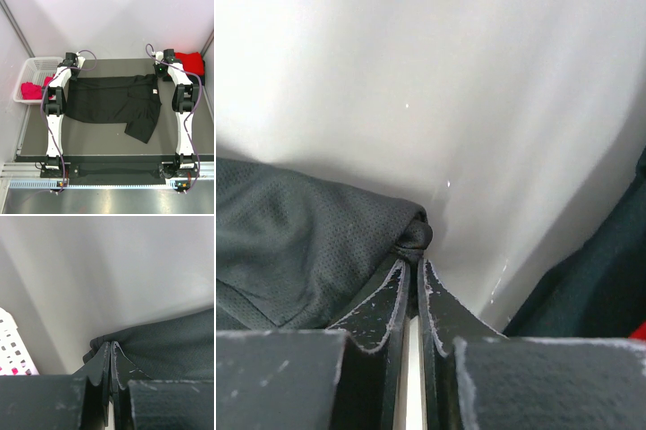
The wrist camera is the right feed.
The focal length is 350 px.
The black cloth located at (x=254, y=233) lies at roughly 13.5 cm from the camera.
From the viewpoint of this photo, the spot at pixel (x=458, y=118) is 13.7 cm away.
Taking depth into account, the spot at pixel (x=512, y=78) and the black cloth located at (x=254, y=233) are 11.6 cm apart.
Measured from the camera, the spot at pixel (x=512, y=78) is 13.3 cm away.
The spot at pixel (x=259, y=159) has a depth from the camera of 14.0 cm.
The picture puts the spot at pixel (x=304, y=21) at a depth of 12.8 cm.
